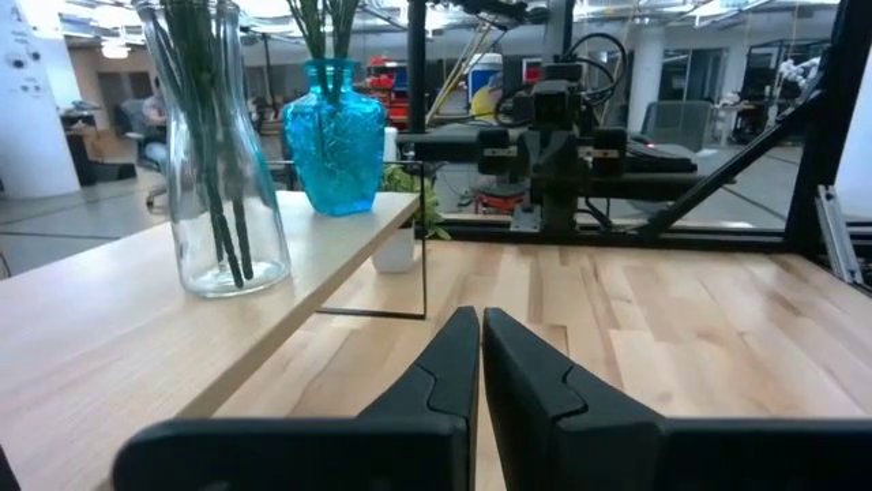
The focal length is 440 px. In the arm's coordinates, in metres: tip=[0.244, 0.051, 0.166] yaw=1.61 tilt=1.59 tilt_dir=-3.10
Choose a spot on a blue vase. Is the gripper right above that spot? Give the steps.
Blue vase: pixel (334, 117)
Where the gripper would land: below the picture
Error right in the picture: about -0.099 m
Error up in the picture: about 0.290 m
Picture right, in the arm's axes = (cos(yaw), sin(yaw)) = (cos(1.61), sin(1.61)) = (-0.039, 0.999)
Picture up, in the arm's axes = (-sin(yaw), cos(yaw)) = (-0.999, -0.039)
Move = error right * picture right + error up * picture up = -0.099 * (-0.039, 0.999) + 0.290 * (-0.999, -0.039) = (-0.286, -0.110) m
New position = tip + move = (0.244, 0.051) + (-0.286, -0.110) = (-0.042, -0.059) m
Distance to move = sqrt((-0.286)^2 + (-0.110)^2) = 0.306 m
Lined up (within 0.02 m)? 0.306 >= 0.02, so no
